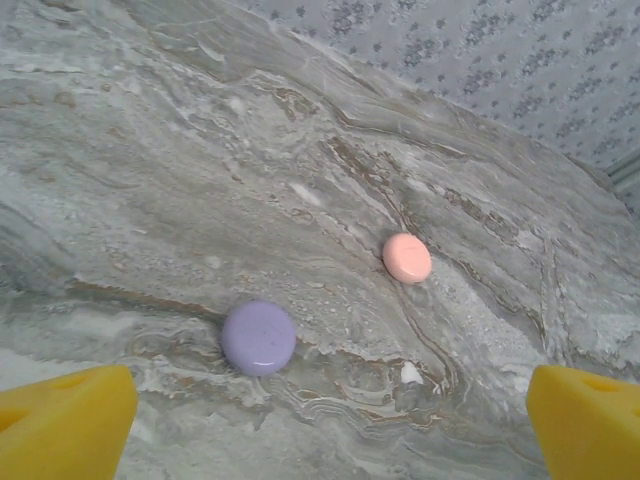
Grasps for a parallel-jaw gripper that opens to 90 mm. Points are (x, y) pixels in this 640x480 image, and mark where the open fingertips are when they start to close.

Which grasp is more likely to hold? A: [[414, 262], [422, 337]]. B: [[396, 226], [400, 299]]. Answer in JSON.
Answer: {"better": "B", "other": "finger_hits_object"}

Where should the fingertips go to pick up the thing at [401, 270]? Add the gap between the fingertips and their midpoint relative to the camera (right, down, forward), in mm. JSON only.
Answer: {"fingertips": [[378, 232], [424, 293]], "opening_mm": 71, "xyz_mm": [78, 21, 368]}

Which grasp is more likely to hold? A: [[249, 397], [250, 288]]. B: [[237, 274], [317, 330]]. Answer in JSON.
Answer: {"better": "A", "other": "slips"}

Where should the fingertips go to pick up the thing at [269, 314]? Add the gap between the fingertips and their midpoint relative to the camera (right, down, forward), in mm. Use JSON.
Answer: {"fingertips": [[222, 299], [288, 381]], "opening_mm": 71, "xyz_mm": [-42, 68, 265]}

